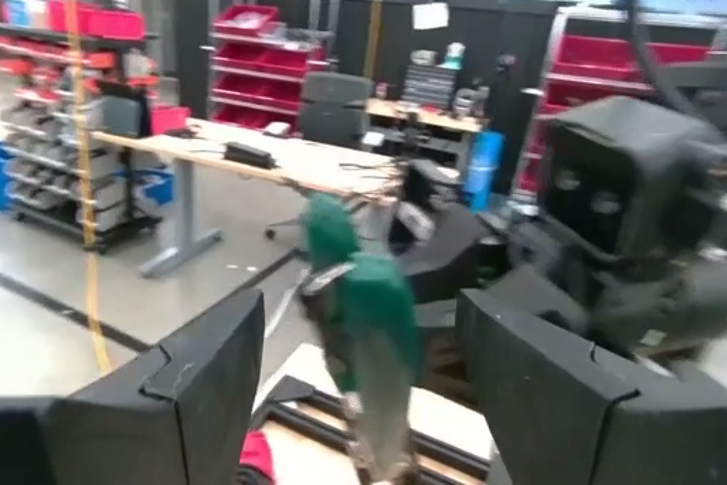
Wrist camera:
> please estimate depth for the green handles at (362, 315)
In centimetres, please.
approx. 11 cm
